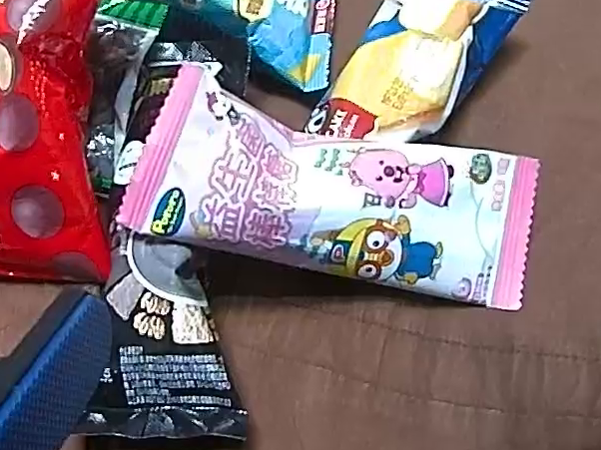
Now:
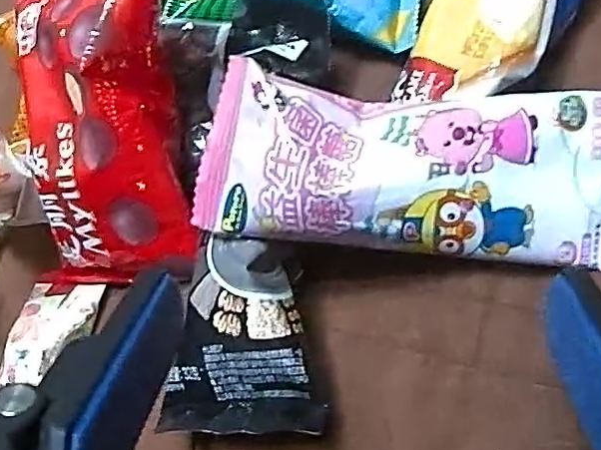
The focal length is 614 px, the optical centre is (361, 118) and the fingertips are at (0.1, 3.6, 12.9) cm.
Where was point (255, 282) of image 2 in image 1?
[181, 287]
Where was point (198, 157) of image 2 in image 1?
[103, 153]
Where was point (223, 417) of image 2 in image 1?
[136, 421]
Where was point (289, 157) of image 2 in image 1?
[238, 168]
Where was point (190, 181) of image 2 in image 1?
[95, 179]
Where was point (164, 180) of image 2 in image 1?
[76, 174]
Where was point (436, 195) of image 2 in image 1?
[366, 222]
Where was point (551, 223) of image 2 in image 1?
[455, 260]
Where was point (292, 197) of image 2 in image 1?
[235, 207]
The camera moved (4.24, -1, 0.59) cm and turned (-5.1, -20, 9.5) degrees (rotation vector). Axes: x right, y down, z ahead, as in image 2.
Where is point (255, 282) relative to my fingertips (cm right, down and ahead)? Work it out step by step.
In image 1: (181, 287)
Lens distortion: significant, but it mostly cancels in the depth
Without the rotation = (181, 287) rotated by (5.1, 20, -9.5) degrees = (425, 233)
Disparity in x = 425 - 255 = 170 px
Pixels from centre = 425 - 361 = 64 px
Depth = (focal length * move right - pixels from centre * move ahead) / disparity = (614 * 4.24 - 64 * 0.59) / 170 = (2603.36 - 37.76) / 170 = 2565.6 / 170 = 15.1 cm
Right of the camera: about -2.7 cm
Down from the camera: about 4.2 cm
Offset = (right, down, depth) - fingertips = (-2.7, 4.2, 15.1) - (0.1, 3.6, 12.9) = (-2.8, 0.6, 2.2) cm
Between the fingers? no
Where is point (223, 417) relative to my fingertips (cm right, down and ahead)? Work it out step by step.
In image 1: (136, 421)
Lens distortion: significant, but it mostly cancels in the depth
Without the rotation = (136, 421) rotated by (5.1, 20, -9.5) degrees = (406, 356)
Disparity in x = 406 - 223 = 183 px
Pixels from centre = 406 - 361 = 45 px
Depth = (focal length * move right - pixels from centre * move ahead) / disparity = (614 * 4.24 - 45 * 0.59) / 183 = (2603.36 - 26.55) / 183 = 2576.81 / 183 = 14.1 cm
Right of the camera: about -3.5 cm
Down from the camera: about 7.7 cm
Offset = (right, down, depth) - fingertips = (-3.5, 7.7, 14.1) - (0.1, 3.6, 12.9) = (-3.6, 4.1, 1.2) cm
Between the fingers? no
